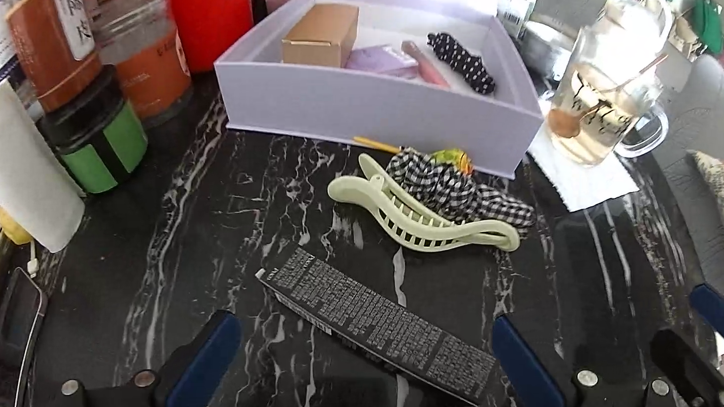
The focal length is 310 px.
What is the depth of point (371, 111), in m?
0.184
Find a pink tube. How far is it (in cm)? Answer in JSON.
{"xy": [426, 64], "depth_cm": 25.4}
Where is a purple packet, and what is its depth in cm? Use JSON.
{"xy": [381, 61], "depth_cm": 24.4}
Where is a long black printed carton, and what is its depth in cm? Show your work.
Location: (378, 326)
Edge pixels: (362, 349), (388, 299)
Size in pixels = sqrt((388 - 362)^2 + (349 - 299)^2) = 56 px
Actual size: about 2.5 cm
Depth = focal length * actual size / size in pixels = 310 * 2.5 / 56 = 13.8 cm
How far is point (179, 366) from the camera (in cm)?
6.9
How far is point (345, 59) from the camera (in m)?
0.227
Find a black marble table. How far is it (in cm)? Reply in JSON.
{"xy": [190, 235], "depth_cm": 16.4}
